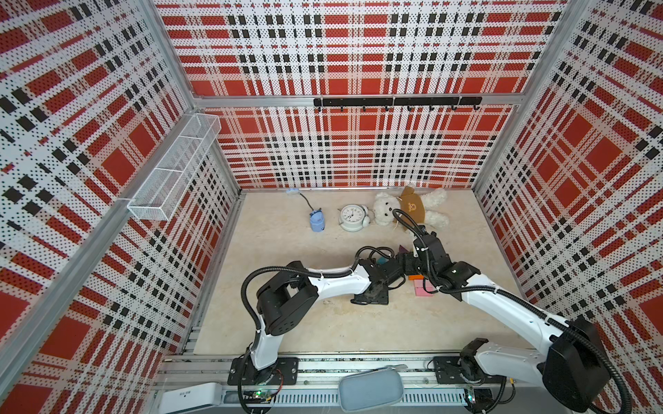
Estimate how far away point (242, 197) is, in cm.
122.1
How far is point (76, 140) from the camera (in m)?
0.533
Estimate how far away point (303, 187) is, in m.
1.295
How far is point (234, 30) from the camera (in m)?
0.759
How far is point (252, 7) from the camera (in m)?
0.716
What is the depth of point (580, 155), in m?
0.719
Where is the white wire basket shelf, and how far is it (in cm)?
(158, 198), 69.3 cm
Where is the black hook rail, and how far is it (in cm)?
(453, 101), 90.5 cm
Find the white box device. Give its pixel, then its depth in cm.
(194, 396), 65.6 cm
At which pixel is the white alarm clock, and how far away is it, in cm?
(353, 217), 107.2 cm
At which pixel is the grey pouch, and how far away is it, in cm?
(362, 390), 69.2 cm
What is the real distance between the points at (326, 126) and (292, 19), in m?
0.364
